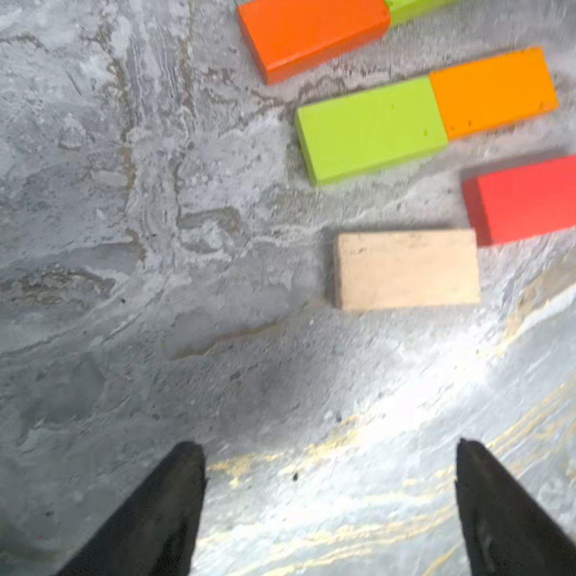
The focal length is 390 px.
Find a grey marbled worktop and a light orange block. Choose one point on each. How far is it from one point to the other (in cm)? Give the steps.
Grey marbled worktop: pixel (22, 216), depth ≈ 15.3 cm
Light orange block: pixel (494, 92), depth ≈ 17.3 cm
Gap in the image plane ≈ 20.1 cm
Depth gap = 17.3 - 15.3 = 2.0 cm
Straight-line distance = √(gap in the image plane² + depth gap²) = √(20.1² + 2.0²) = 20.2 cm
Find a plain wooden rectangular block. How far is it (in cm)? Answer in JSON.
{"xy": [407, 270], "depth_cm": 16.1}
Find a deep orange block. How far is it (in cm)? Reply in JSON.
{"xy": [314, 23], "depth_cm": 16.6}
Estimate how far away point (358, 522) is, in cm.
16.0
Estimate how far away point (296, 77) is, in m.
0.175
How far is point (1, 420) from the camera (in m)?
0.146
